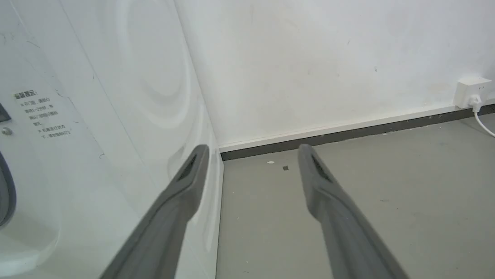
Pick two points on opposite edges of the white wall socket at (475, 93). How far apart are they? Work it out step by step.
Real span ~ 10.5 cm
Edge pixels: (456, 89), (487, 96)
Span in pixels = sqrt((487 - 456)**2 + (96 - 89)**2) = 32 px
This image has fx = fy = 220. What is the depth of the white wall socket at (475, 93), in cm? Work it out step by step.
Depth = focal length * real span / span in pixels = 220 * 10.5 / 32 = 72.2 cm
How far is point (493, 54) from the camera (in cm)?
69.3
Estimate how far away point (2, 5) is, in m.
0.15
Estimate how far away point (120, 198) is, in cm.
25.2
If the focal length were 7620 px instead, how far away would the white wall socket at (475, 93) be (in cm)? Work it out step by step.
Depth = focal length * real span / span in pixels = 7620 * 10.5 / 32 = 2500.3 cm
